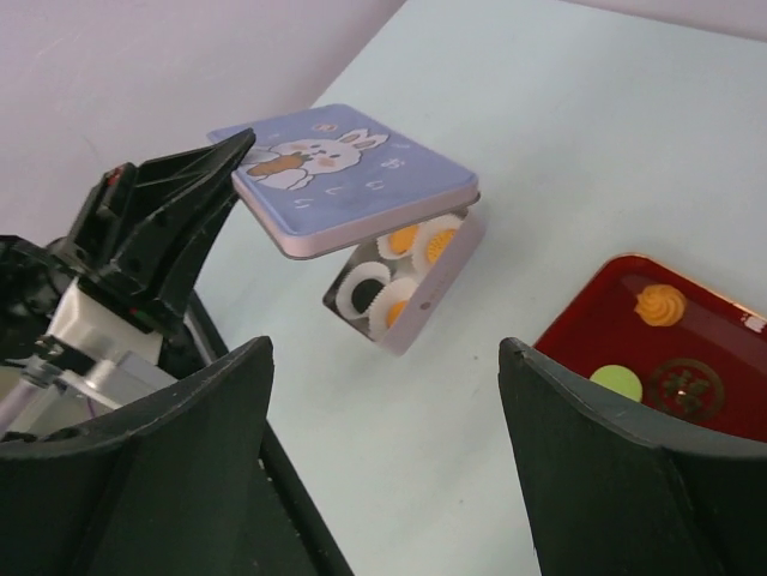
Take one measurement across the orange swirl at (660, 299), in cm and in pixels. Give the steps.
Actual size ≈ 3.8 cm
Edge pixels: (660, 285), (660, 325)
Size in the image = 325 − 285 = 40 px
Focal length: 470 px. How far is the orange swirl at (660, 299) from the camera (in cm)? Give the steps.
Depth = focal length × actual size ÷ size in the image = 470 × 3.8 ÷ 40 = 44.6 cm
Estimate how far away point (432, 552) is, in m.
0.447
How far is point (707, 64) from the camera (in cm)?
50.8
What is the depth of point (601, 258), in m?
0.481
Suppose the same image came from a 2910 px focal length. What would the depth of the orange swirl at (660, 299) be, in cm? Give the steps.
Depth = focal length × actual size ÷ size in the image = 2910 × 3.8 ÷ 40 = 276.4 cm
